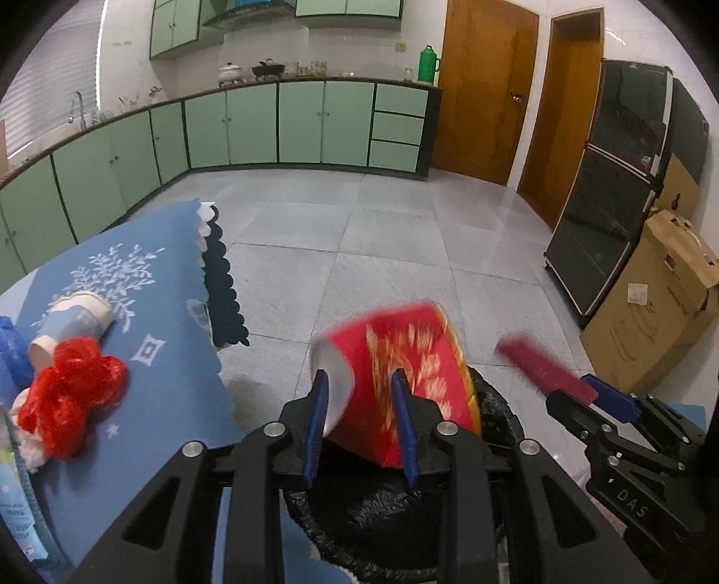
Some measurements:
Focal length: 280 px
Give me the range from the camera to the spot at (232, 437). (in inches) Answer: It's about 5.6 in away.
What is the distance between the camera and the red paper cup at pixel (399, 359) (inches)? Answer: Estimated at 5.2 in.
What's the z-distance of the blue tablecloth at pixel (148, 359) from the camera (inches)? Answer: I'd say 5.8 in.
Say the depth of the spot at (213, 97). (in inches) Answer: I'd estimate 59.4 in.
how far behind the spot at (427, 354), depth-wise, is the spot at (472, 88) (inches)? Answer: 61.5 in farther.
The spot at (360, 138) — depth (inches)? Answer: Close to 68.9 in.
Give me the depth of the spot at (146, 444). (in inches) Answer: The camera is 4.2 in from the spot at (146, 444).
